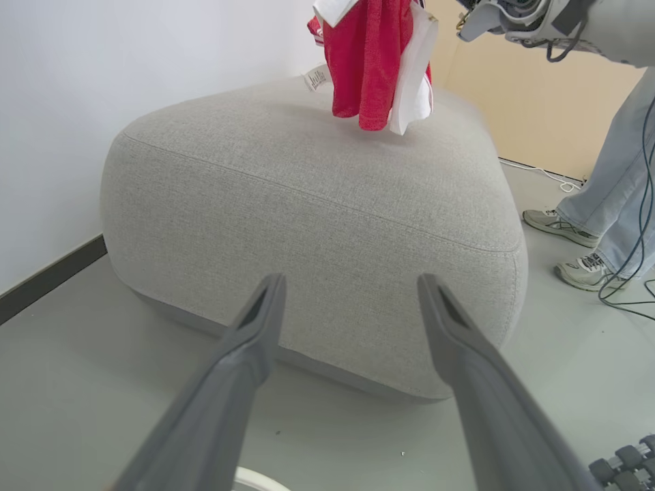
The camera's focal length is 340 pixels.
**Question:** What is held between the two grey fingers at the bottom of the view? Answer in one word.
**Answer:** Nothing

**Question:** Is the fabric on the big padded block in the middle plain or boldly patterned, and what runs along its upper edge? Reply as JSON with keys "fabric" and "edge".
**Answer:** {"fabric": "plain", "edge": "stitched seam"}

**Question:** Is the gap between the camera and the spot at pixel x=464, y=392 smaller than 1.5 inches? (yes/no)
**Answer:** No

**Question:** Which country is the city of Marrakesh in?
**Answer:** Marrakesh is in Morocco.

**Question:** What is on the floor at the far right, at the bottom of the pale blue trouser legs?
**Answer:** It is a pair of sneakers that someone is wearing.

